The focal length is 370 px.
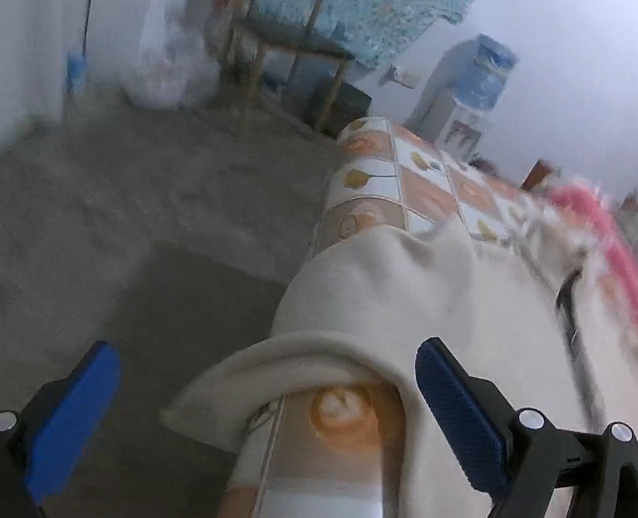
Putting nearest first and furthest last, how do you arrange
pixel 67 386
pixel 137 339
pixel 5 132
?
pixel 67 386, pixel 137 339, pixel 5 132

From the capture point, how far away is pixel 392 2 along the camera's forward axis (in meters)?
1.564

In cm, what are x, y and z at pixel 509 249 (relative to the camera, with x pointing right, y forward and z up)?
(23.4, 41.3, 1.0)

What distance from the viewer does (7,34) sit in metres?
0.627

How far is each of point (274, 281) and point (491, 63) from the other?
1.581m

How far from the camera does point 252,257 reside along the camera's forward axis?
37.60 inches

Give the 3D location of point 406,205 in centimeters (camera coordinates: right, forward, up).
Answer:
(9.5, 39.0, 5.6)

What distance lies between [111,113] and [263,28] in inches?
25.30

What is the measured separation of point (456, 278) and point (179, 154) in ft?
3.473

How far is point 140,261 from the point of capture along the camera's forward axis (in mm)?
793

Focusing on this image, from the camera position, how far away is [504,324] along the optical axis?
30.6cm

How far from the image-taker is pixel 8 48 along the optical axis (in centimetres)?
66.2

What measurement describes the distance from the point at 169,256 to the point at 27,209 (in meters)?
0.414

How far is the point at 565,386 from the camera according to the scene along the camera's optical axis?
290 millimetres

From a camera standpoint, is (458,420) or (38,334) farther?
(38,334)

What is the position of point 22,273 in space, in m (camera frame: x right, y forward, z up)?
(-0.640, 0.625, -0.041)

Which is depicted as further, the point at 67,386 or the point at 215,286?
the point at 215,286

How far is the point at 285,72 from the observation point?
5.661ft

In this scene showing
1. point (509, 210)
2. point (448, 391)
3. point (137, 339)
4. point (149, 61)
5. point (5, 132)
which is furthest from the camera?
point (149, 61)

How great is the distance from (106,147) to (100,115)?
0.230 m

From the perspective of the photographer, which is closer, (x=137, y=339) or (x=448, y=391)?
(x=448, y=391)

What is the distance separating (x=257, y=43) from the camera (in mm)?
1082

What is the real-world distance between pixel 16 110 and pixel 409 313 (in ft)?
4.211
